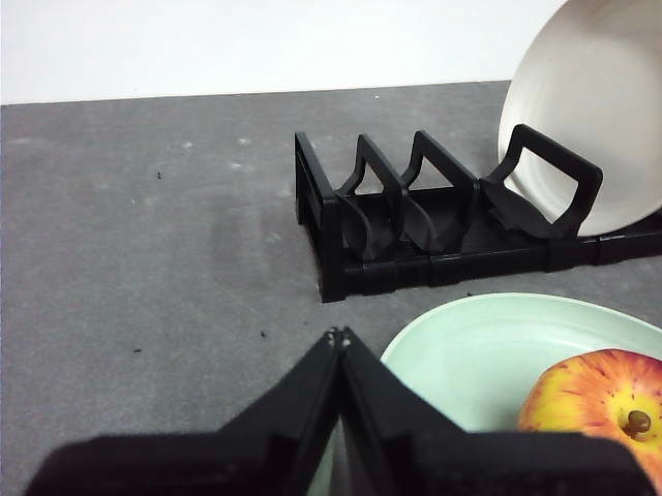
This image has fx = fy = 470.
1. Is the table @ 155,258 nearer to the camera than the green plate @ 486,351, or the other way round?
Going with the green plate.
2. Compute the depth of the point at 330,34 in camera coordinates. I need it in cm.
I'd estimate 70.8 cm.
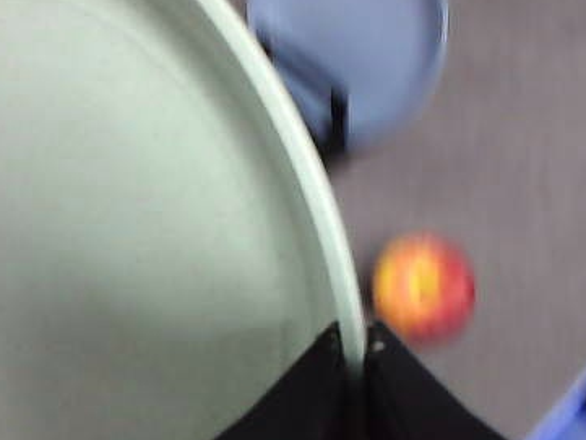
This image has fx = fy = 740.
3. Is the point at 408,232 nearer to the camera than the green plate @ 54,215, or the other way round?
Going with the green plate @ 54,215.
4. Compute the depth of the point at 119,284 in camera coordinates. I need it in cm.
I'd estimate 16.7 cm.
